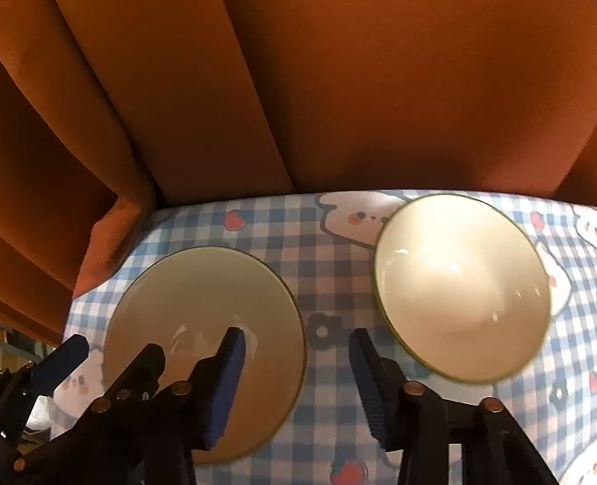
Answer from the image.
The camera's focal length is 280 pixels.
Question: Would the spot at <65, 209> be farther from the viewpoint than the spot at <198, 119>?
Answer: Yes

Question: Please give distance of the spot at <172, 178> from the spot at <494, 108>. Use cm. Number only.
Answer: 28.7

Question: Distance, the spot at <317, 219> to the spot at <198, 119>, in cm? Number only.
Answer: 13.4

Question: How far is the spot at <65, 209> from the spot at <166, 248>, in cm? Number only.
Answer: 16.6

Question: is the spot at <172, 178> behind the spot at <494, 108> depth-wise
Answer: Yes

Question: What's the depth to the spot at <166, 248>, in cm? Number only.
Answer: 25.2

